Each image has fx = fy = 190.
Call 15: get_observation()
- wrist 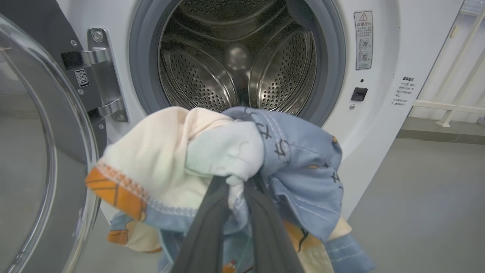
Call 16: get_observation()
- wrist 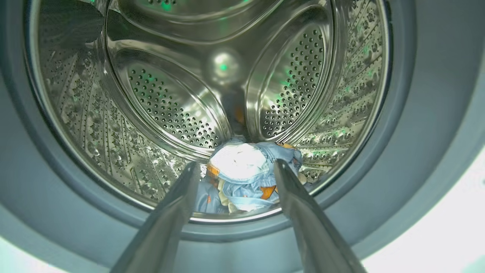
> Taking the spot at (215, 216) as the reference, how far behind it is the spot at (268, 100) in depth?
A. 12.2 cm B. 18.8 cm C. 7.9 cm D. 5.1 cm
B
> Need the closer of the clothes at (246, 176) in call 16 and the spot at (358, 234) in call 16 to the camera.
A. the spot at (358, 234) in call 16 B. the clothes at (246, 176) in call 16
A
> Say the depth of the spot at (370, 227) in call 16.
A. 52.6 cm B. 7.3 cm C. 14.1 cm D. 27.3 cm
C
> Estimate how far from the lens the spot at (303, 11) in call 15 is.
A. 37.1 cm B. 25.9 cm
B
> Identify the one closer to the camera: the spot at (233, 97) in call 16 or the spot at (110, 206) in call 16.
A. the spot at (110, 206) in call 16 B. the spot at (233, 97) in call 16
A
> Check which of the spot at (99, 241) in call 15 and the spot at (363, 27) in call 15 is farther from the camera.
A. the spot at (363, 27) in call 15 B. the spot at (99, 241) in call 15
B
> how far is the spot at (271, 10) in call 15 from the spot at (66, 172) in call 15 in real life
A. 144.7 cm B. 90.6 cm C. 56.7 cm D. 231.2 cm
C
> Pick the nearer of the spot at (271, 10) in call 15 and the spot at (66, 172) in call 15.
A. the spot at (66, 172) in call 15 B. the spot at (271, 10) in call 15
A
